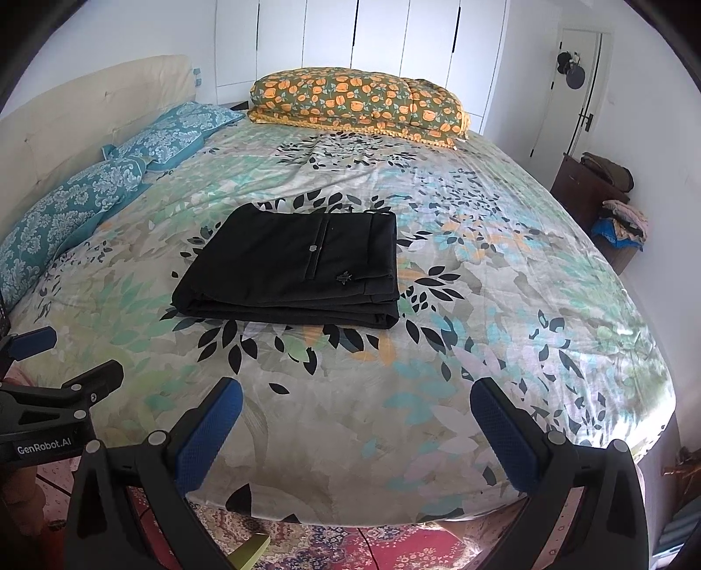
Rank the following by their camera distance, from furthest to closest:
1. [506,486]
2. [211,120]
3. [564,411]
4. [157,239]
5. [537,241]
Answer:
[211,120], [537,241], [157,239], [564,411], [506,486]

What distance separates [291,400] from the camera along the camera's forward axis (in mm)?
270

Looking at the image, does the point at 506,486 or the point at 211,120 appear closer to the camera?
the point at 506,486

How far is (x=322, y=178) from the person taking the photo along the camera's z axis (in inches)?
25.38

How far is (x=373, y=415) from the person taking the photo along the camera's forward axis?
0.862 ft

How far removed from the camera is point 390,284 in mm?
317

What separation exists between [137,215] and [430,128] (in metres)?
1.085

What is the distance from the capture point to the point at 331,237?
15.08 inches

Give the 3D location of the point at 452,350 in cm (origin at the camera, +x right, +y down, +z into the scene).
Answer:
(12.6, 6.4, 32.6)

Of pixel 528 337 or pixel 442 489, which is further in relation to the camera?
pixel 528 337

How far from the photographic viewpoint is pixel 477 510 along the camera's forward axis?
20.0cm

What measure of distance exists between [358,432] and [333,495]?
7.1 cm

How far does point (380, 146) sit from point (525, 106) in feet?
8.605

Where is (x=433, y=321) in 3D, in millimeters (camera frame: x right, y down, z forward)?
(109, 28, 357)

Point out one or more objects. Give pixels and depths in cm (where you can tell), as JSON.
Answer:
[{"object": "cream headboard", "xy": [79, 119]}, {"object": "orange-flowered pillow", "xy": [355, 103], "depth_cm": 87.2}, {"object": "red patterned rug", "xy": [350, 544]}]

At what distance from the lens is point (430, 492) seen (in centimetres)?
21.0

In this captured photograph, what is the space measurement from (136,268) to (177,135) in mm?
783

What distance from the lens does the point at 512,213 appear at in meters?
0.613
